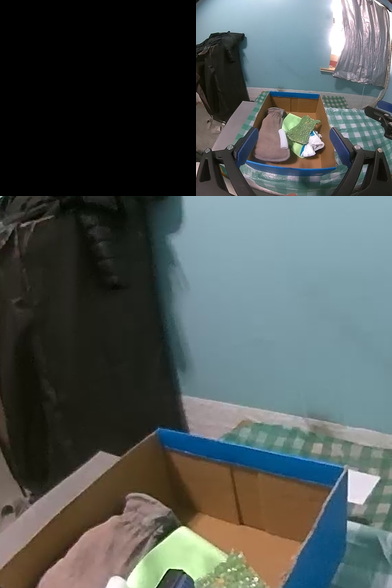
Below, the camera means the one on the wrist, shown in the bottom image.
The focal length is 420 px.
Point <310, 465> and point <301, 486>: distance?
[A] 0.7 centimeters
[B] 2.9 centimeters
[C] 1.4 centimeters
[D] 6.1 centimeters
[B]
Find the depth of point <301, 486>.
[A] 38.4 centimeters
[B] 110.7 centimeters
[C] 65.2 centimeters
[D] 22.6 centimeters
[A]
quick q: point <310, 465> farther from cam than point <221, 217>?
[A] Yes
[B] No
[B]
How far does the camera sit from point <185, 327>?
[A] 666.3 centimeters
[B] 394.7 centimeters
[C] 233.8 centimeters
[D] 138.5 centimeters
[D]
What is the distance between the camera and point <157, 521>?
[A] 38.9 centimeters
[B] 21.5 centimeters
[A]
What's the camera's distance to point <225, 252>?
[A] 55.1 centimeters
[B] 37.8 centimeters
[C] 117.0 centimeters
[D] 80.3 centimeters
[C]
distance camera point <252, 252>
[A] 111.3 centimeters
[B] 176.9 centimeters
[A]
